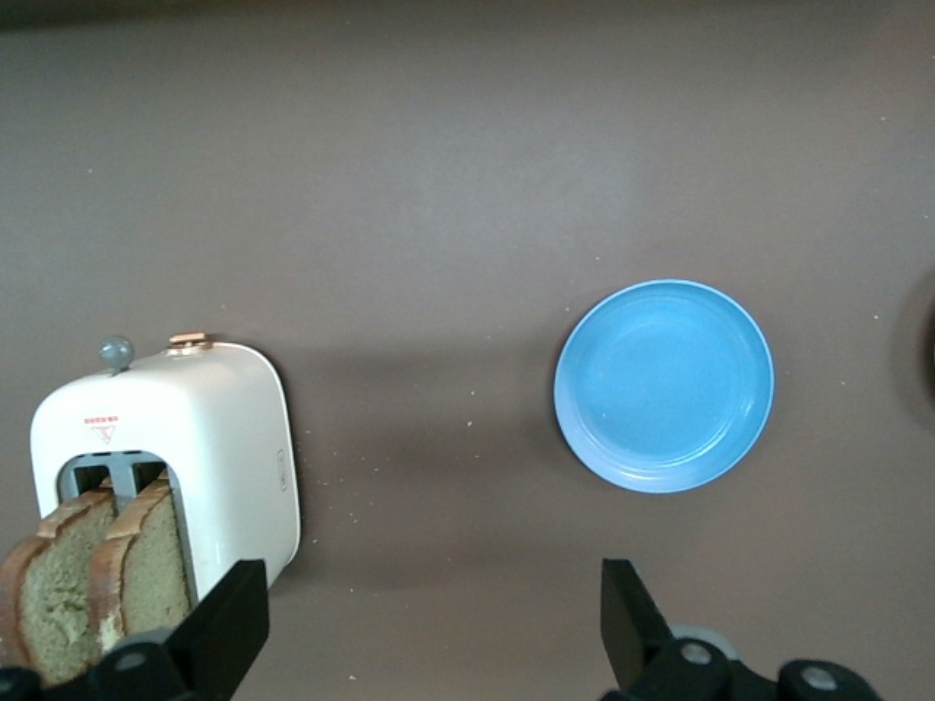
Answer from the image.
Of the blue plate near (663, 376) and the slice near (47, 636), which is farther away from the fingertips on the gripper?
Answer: The blue plate.
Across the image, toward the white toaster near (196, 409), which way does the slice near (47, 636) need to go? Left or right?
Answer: Right.
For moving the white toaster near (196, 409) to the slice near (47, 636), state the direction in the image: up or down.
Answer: Down.
